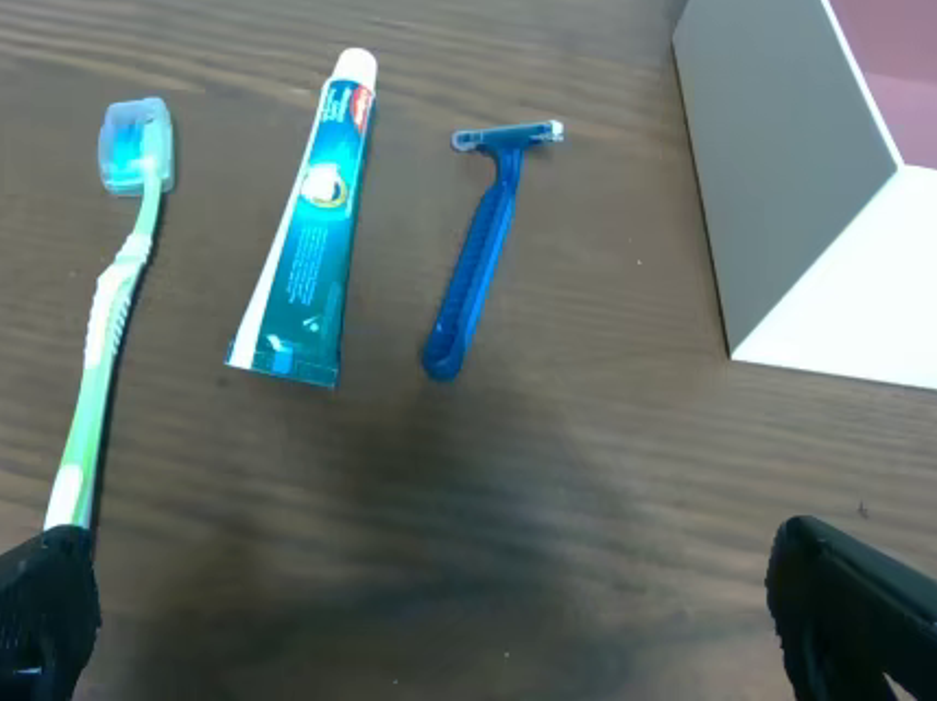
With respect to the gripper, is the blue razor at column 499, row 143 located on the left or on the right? right
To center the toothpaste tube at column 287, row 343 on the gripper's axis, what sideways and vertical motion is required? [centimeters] left 4; down 3
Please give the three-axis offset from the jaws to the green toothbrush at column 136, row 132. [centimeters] left 10; up 2; forward 19
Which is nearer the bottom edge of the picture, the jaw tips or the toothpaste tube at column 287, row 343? the jaw tips
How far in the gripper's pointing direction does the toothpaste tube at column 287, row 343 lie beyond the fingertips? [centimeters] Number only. 12
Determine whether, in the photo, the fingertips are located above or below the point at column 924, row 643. above
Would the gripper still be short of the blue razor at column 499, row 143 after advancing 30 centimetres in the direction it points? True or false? false
